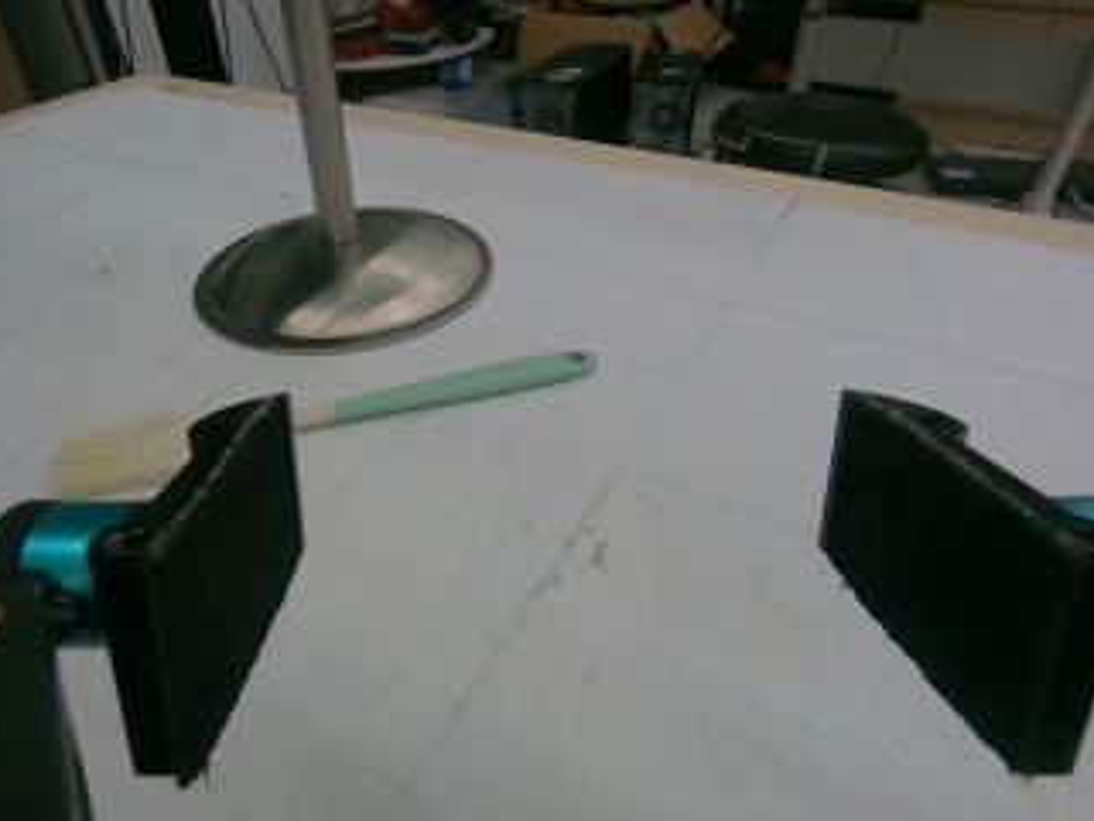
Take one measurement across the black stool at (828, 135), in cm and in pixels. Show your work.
Physical size ≈ 30.2 cm
Edge pixels: (717, 120), (927, 150)
Size in the image = √((927 - 717)² + (150 - 120)²) = 212 px
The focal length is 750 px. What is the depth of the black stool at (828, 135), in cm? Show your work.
Depth = focal length · physical size / size in the image = 750 · 30.2 / 212 = 106.8 cm
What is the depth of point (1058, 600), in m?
0.064
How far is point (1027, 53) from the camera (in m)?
1.570
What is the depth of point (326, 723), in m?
0.188
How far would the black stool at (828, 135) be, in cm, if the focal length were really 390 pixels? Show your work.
Depth = focal length · physical size / size in the image = 390 · 30.2 / 212 = 55.6 cm
